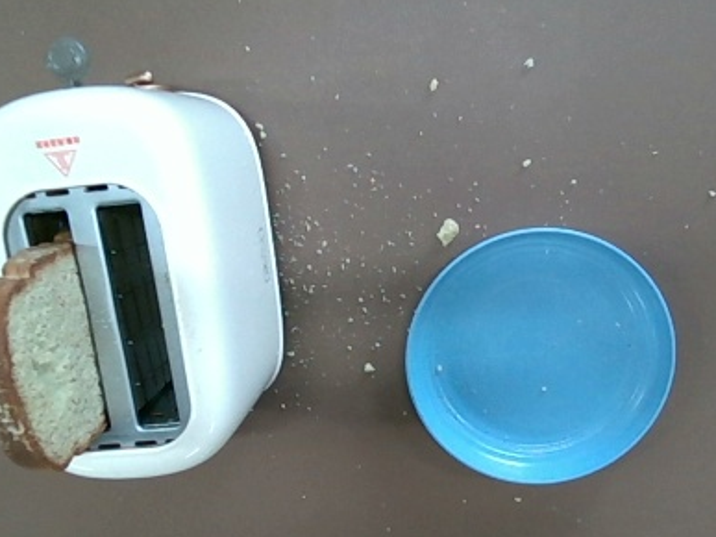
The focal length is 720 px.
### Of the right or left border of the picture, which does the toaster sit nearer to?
left

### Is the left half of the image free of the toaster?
no

